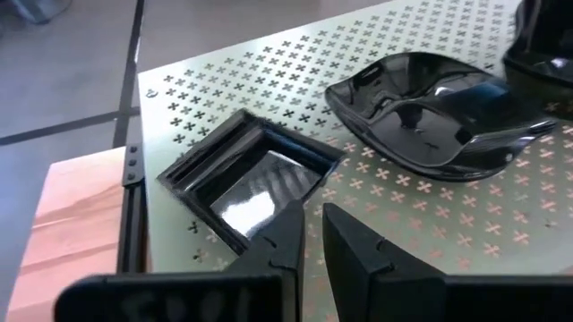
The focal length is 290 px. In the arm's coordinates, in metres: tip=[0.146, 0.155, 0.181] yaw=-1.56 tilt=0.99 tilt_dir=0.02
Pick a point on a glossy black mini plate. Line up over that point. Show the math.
Glossy black mini plate: pixel (432, 111)
Spot straight below the gripper: (311, 248)
Error right in the picture ≈ 0.066 m
Error up in the picture ≈ 0.064 m
Picture right, in the arm's axes = (cos(yaw), sin(yaw)) = (cos(-1.56), sin(-1.56)) = (0.011, -1.000)
Picture up, in the arm's axes = (-sin(yaw), cos(yaw)) = (1.000, 0.011)
Move = error right × picture right + error up × picture up = 0.066 × (0.011, -1.000) + 0.064 × (1.000, 0.011) = (0.065, -0.065) m
Goal = tip + move = (0.146, 0.155) + (0.065, -0.065) = (0.211, 0.090) m
Length of the move = √(0.065² + (-0.065)²) = 0.092 m
Lined up before the move (within 0.02 m)? 0.092 ≥ 0.02, so no
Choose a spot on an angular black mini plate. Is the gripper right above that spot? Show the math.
Angular black mini plate: pixel (255, 166)
Spot straight below the gripper: (311, 248)
Error right in the picture ≈ -0.031 m
Error up in the picture ≈ 0.046 m
Picture right, in the arm's axes = (cos(yaw), sin(yaw)) = (cos(-1.56), sin(-1.56)) = (0.011, -1.000)
Picture up, in the arm's axes = (-sin(yaw), cos(yaw)) = (1.000, 0.011)
Move = error right × picture right + error up × picture up = -0.031 × (0.011, -1.000) + 0.046 × (1.000, 0.011) = (0.046, 0.032) m
Goal = tip + move = (0.146, 0.155) + (0.046, 0.032) = (0.192, 0.187) m
Length of the move = √(0.046² + 0.032²) = 0.056 m
Lined up (within 0.02 m)? 0.056 ≥ 0.02, so no
